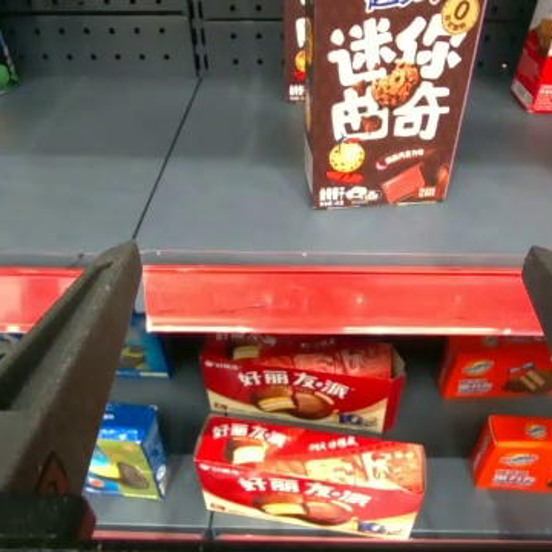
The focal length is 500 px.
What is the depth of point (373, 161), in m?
0.30
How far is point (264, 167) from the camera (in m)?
0.36
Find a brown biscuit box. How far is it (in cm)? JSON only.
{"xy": [388, 48], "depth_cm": 26.0}
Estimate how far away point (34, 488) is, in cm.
7.0
